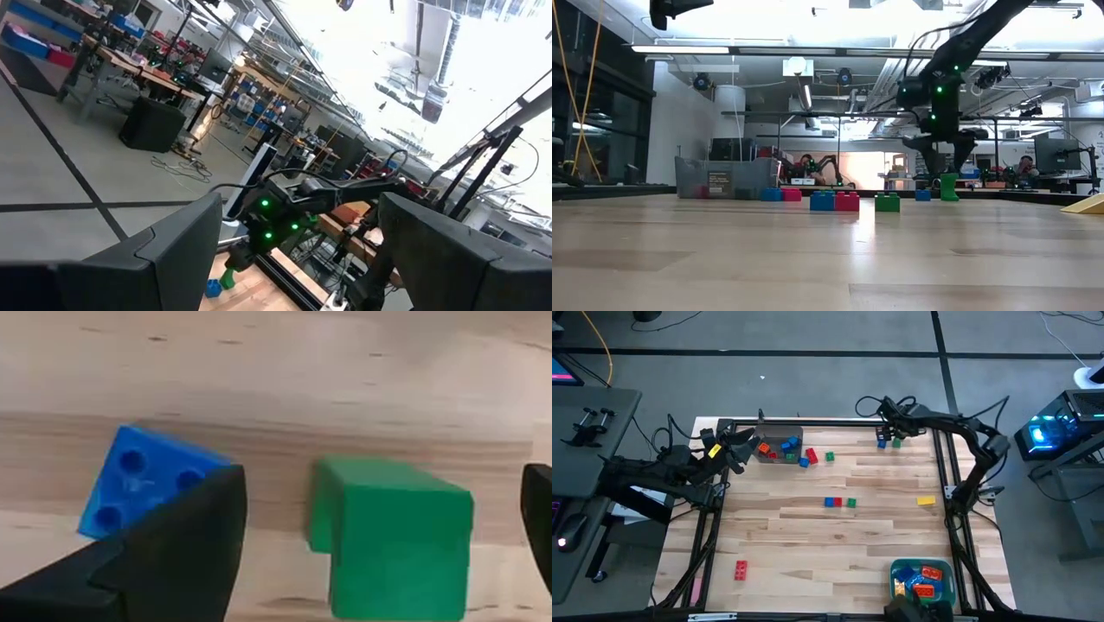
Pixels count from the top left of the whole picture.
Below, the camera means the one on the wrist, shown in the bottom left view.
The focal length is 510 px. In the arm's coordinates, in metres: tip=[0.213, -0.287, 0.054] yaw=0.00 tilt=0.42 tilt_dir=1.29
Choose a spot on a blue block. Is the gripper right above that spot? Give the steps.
Blue block: pixel (142, 480)
Spot straight below the gripper: (387, 482)
Offset right in the picture ≈ -0.061 m
Offset up in the picture ≈ -0.003 m
Picture right, in the arm's axes = (cos(yaw), sin(yaw)) = (cos(0.00), sin(0.00)) = (1.000, 0.000)
Picture up, in the arm's axes = (-sin(yaw), cos(yaw)) = (0.000, 1.000)
Move = offset right × picture right + offset up × picture up = -0.061 × (1.000, 0.000) + (-0.003) × (0.000, 1.000) = (-0.061, -0.003) m
Target = tip + move = (0.213, -0.287) + (-0.061, -0.003) = (0.152, -0.290) m
Distance to move = √((-0.061)² + (-0.003)²) = 0.061 m
Lined up (within 0.02 m)? 0.061 ≥ 0.02, so no
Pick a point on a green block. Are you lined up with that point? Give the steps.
Green block: pixel (390, 537)
Spot straight below the gripper: (387, 482)
Offset right in the picture ≈ 0.001 m
Offset up in the picture ≈ -0.012 m
Picture right, in the arm's axes = (cos(yaw), sin(yaw)) = (cos(0.00), sin(0.00)) = (1.000, 0.000)
Picture up, in the arm's axes = (-sin(yaw), cos(yaw)) = (0.000, 1.000)
Move = offset right × picture right + offset up × picture up = 0.001 × (1.000, 0.000) + (-0.012) × (0.000, 1.000) = (0.001, -0.012) m
Target = tip + move = (0.213, -0.287) + (0.001, -0.012) = (0.214, -0.299) m
Distance to move = √(0.001² + (-0.012)²) = 0.012 m
Lined up (within 0.02 m)? 0.012 < 0.02, so yes
